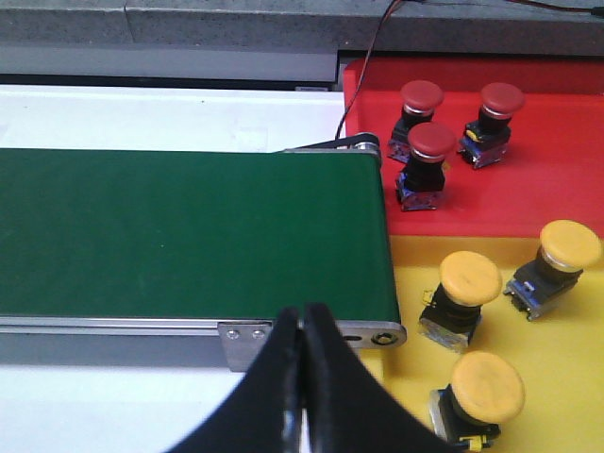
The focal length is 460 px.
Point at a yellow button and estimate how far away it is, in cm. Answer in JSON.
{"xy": [487, 386], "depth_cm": 24.7}
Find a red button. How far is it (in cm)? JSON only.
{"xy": [422, 94], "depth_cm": 41.3}
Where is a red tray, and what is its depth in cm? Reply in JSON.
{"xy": [548, 178], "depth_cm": 45.2}
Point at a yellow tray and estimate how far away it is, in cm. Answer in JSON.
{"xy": [557, 349], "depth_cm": 34.0}
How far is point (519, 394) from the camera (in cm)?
24.4
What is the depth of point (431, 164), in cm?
38.2
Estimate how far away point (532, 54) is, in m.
0.498
